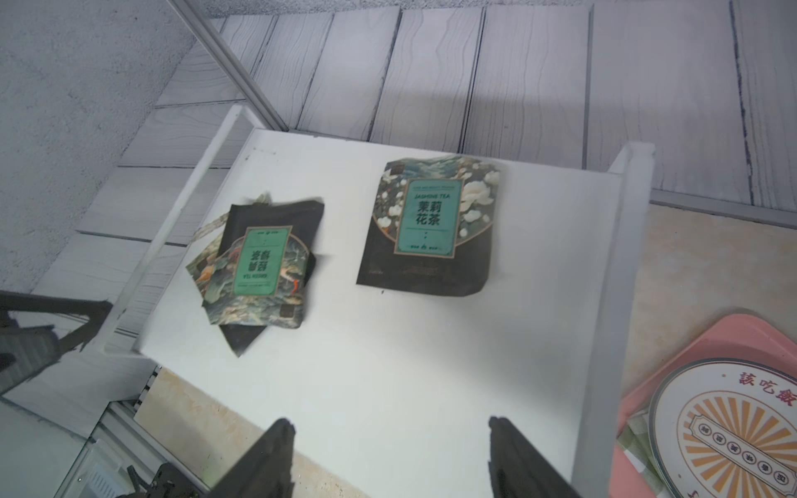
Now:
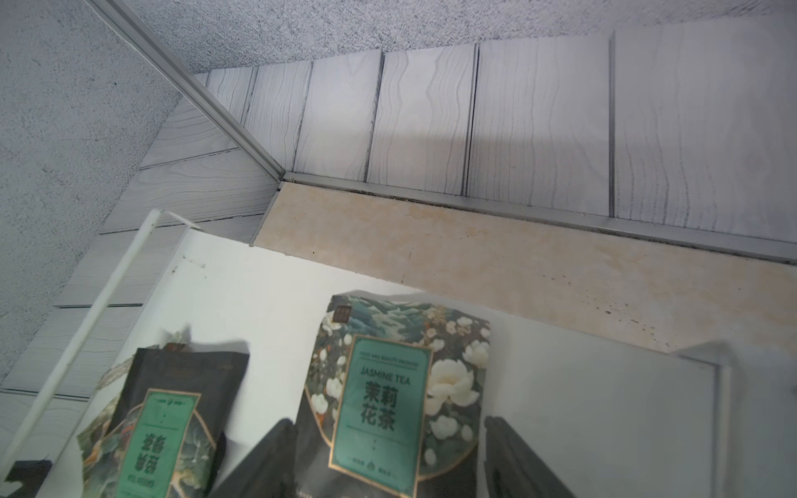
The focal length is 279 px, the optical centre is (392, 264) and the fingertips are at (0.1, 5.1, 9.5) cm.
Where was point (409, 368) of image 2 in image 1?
[449, 189]
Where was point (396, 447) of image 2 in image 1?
[440, 233]
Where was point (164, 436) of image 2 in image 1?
[268, 250]
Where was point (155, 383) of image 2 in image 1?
[252, 224]
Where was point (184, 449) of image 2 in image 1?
[286, 255]
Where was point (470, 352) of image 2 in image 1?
[488, 176]
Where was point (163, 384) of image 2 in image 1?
[259, 223]
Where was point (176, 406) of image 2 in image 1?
[274, 234]
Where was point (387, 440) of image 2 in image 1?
[434, 231]
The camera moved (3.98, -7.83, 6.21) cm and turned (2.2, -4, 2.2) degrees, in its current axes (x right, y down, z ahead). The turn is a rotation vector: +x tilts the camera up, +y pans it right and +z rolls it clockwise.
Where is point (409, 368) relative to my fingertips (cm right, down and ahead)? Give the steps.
Match in image 1: (449, 189)
Lens distortion: small, but non-square pixels can throw off triangulation
Depth ≈ 11.5 cm
Right of the camera ≈ 0.7 cm
Down from the camera ≈ 4.0 cm
From the fingertips = (right, down, depth) − fingertips = (0.7, 4.0, 11.5) − (0.1, 5.1, 9.5) = (0.6, -1.1, 2.0) cm
Would the fingertips close on that exact spot? no
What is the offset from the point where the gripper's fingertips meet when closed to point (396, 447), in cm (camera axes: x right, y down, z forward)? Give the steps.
Match in image 1: (440, 233)
Lens distortion: small, but non-square pixels can throw off triangulation
Depth ≈ 10.8 cm
Right of the camera ≈ 0.1 cm
Down from the camera ≈ 6.6 cm
From the fingertips = (right, down, depth) − fingertips = (0.1, 6.6, 10.8) − (0.1, 5.1, 9.5) = (0.0, 1.5, 1.3) cm
Would the fingertips close on that exact spot? no
